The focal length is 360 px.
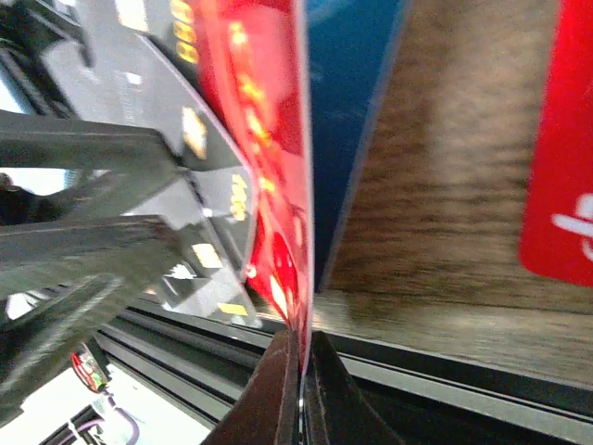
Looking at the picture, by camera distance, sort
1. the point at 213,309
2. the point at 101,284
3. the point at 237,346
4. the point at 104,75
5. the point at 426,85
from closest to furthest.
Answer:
1. the point at 426,85
2. the point at 101,284
3. the point at 104,75
4. the point at 213,309
5. the point at 237,346

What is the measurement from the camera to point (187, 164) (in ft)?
0.337

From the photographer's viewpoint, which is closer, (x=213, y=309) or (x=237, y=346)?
(x=213, y=309)

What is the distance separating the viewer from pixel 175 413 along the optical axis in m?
0.262

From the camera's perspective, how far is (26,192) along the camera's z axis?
121mm

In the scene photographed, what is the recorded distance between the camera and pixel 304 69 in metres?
0.066

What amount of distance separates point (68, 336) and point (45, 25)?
0.103 metres

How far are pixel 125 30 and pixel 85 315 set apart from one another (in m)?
0.073

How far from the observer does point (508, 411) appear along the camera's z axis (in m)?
0.084

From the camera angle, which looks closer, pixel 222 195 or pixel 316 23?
pixel 316 23

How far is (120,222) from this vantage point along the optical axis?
0.077m

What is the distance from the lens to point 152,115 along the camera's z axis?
103 mm

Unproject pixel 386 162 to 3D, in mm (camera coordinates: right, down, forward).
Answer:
(17, -11, 66)

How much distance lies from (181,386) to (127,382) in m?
0.147

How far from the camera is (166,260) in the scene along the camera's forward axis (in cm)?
8.5

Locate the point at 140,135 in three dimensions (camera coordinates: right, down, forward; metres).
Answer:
(-0.040, -0.023, 0.094)

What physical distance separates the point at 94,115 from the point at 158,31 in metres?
0.058

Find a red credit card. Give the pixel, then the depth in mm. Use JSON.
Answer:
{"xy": [269, 185], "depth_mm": 86}
